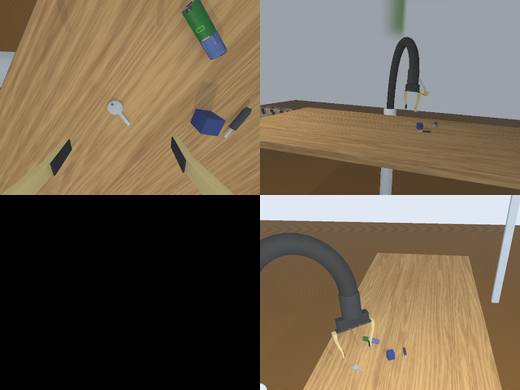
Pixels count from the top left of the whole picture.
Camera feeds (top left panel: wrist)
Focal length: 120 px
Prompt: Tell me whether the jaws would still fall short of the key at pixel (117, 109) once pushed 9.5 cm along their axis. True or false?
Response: False.

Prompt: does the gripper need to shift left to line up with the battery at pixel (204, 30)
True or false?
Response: False.

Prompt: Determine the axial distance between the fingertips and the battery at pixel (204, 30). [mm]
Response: Looks like 51 mm.

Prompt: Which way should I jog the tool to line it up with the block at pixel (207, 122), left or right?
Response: Easy: right.

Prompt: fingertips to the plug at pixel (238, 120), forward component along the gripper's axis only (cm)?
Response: Around 6.6 cm forward.

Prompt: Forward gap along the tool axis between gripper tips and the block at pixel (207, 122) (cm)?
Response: 4.4 cm or so.

